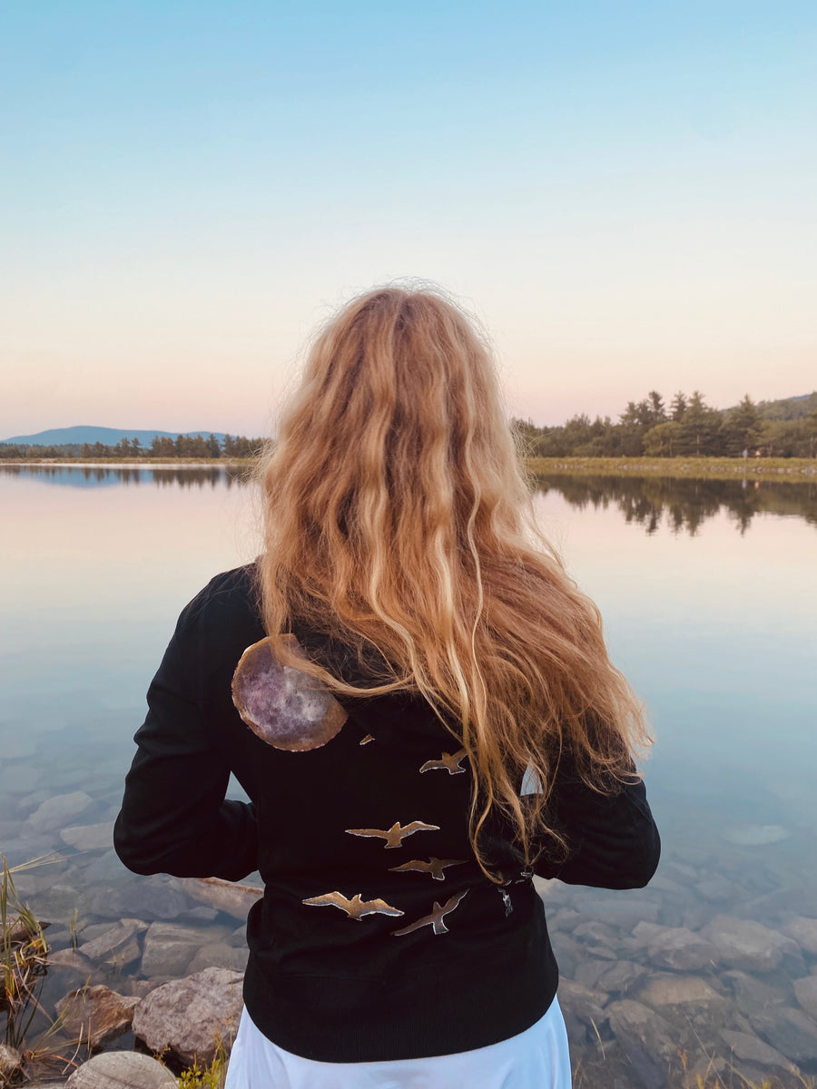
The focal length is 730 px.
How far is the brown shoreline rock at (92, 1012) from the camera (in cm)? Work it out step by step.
Edge pixels: (55, 1004), (137, 1003)
Actual size ≈ 31.1 cm
Size in the image = √((137 − 55)² + (1004 − 1003)²) = 82 px
Depth = focal length × actual size / size in the image = 730 × 31.1 / 82 = 276.9 cm
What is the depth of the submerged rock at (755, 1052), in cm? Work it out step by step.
Edge pixels: (720, 1031), (798, 1074)
Actual size ≈ 33.7 cm
Size in the image = √((798 − 720)² + (1074 − 1031)²) = 89 px
Depth = focal length × actual size / size in the image = 730 × 33.7 / 89 = 276.4 cm
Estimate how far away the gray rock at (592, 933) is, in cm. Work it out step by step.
Edge pixels: (573, 930), (616, 937)
Actual size ≈ 21.0 cm
Size in the image = √((616 − 573)² + (937 − 930)²) = 44 px
Depth = focal length × actual size / size in the image = 730 × 21.0 / 44 = 348.4 cm
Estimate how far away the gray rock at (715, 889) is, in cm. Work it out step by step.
Edge pixels: (694, 888), (737, 888)
Actual size ≈ 22.7 cm
Size in the image = 737 − 694 = 43 px
Depth = focal length × actual size / size in the image = 730 × 22.7 / 43 = 385.4 cm
